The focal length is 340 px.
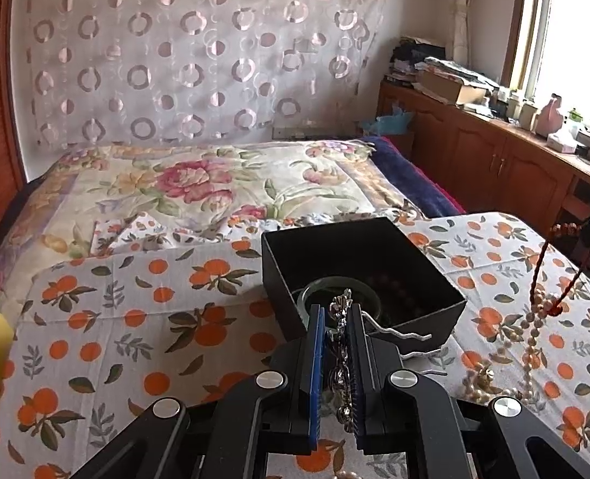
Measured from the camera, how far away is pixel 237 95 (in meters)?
1.909

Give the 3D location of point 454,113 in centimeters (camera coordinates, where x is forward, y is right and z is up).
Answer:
(154.7, 84.1, 67.6)

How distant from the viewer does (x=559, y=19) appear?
114.4cm

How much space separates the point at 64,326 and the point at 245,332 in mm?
174

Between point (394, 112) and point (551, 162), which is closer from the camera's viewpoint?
point (551, 162)

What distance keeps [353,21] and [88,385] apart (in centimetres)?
223.8

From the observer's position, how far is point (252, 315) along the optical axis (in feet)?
0.927

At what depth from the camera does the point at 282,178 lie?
1.129 metres

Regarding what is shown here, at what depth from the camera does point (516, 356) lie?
243mm

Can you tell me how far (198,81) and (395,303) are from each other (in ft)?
6.291

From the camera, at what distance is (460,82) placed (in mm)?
1462

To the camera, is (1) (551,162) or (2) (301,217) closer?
(2) (301,217)

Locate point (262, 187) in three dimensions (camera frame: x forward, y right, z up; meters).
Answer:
(1.071, -0.108, 0.167)

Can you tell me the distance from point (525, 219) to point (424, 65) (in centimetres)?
114.5

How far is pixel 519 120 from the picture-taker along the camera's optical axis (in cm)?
142.7

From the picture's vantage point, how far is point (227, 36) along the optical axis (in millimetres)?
1671

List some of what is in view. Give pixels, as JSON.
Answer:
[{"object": "red cord", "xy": [543, 273]}]

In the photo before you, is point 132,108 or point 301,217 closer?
point 301,217
